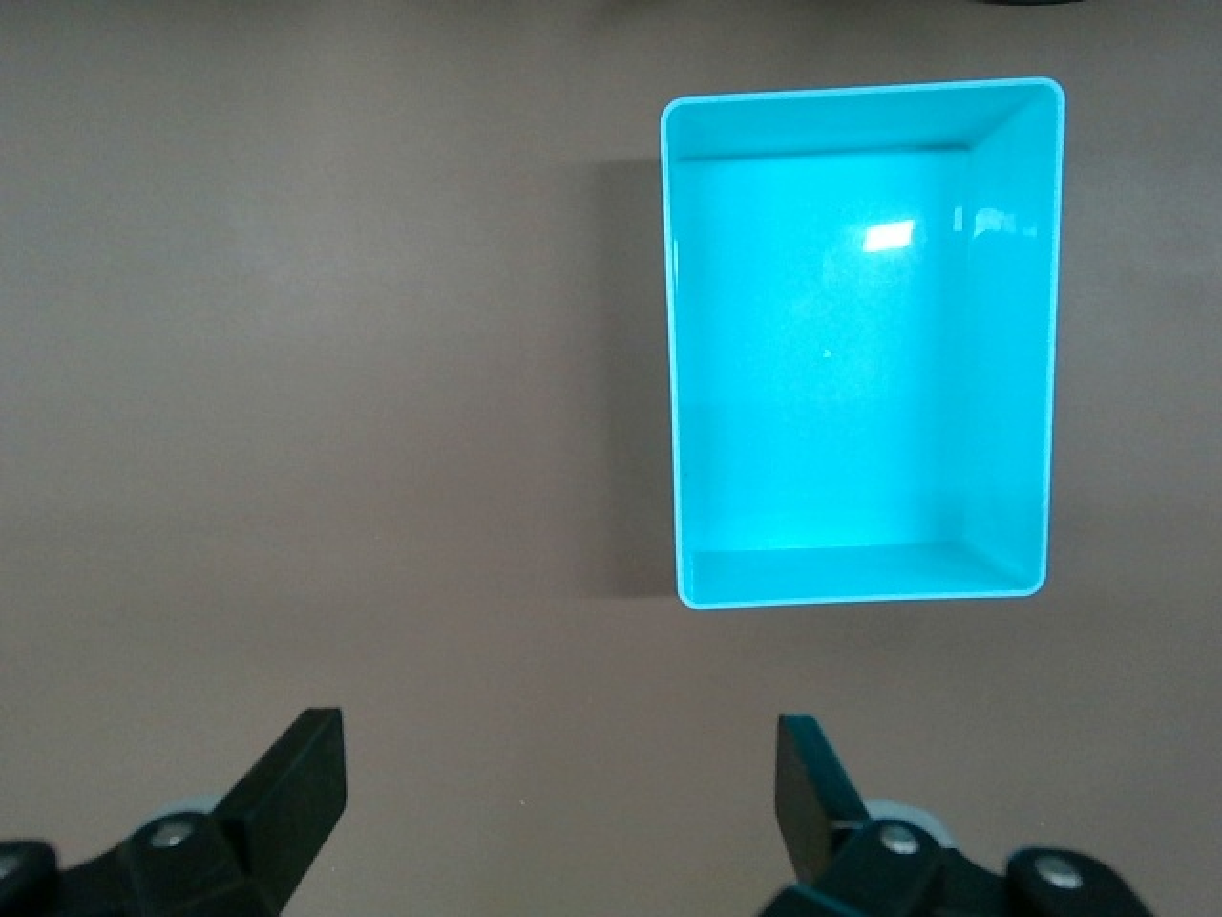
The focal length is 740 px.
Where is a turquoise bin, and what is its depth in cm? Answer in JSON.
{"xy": [863, 237], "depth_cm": 54.5}
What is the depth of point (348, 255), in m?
0.557
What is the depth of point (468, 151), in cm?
54.3
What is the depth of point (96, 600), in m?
0.603
